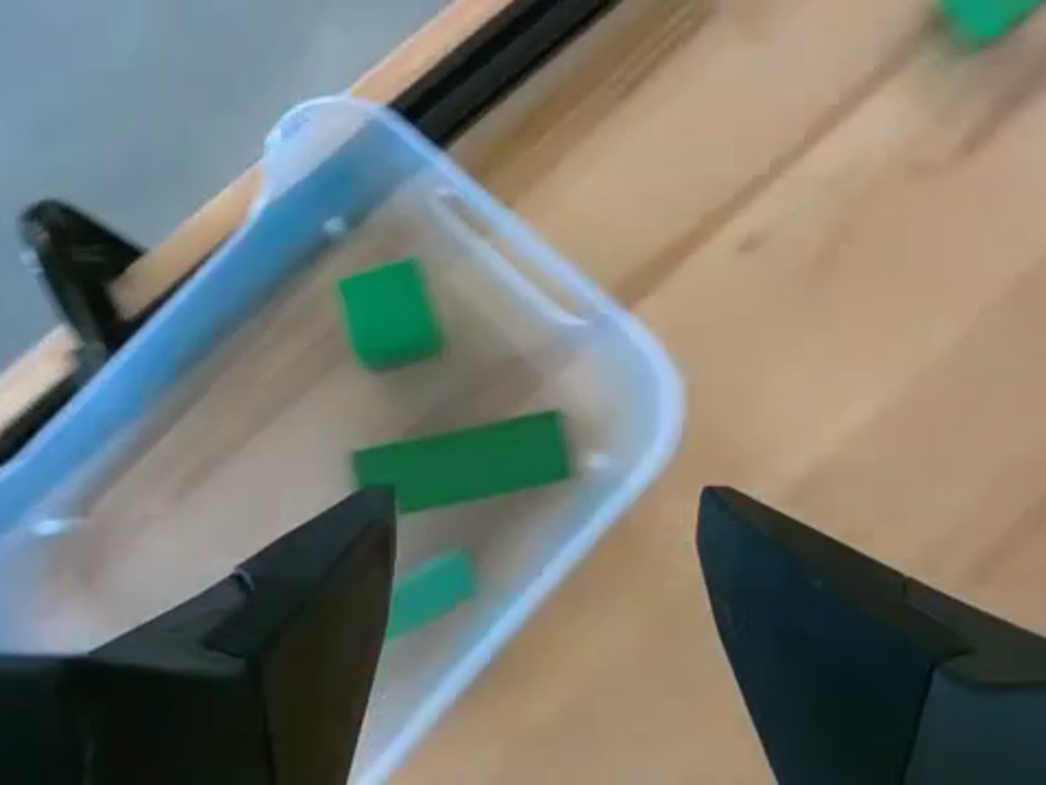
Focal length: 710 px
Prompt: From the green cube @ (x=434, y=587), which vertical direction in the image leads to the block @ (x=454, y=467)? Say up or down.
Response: Up.

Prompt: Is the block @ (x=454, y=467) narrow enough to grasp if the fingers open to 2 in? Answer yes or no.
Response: Yes.

